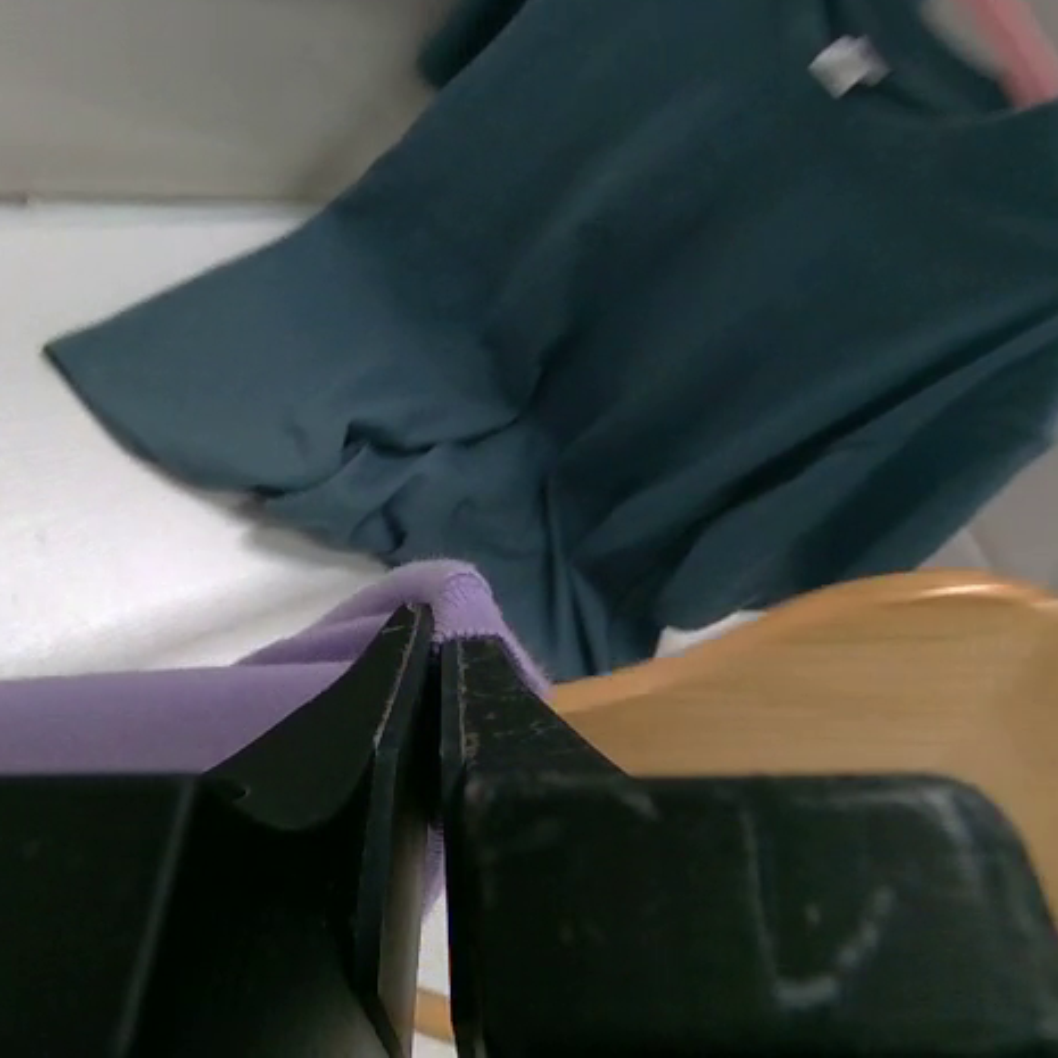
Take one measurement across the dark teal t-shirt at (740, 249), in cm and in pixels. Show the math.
Physical size ≈ 40.6 cm
Edge pixels: (364, 549), (970, 68)
Apparent size = √((970 - 364)² + (549 - 68)²) = 774 px
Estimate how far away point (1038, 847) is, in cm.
18.7
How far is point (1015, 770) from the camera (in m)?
0.181
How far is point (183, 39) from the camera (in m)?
0.556
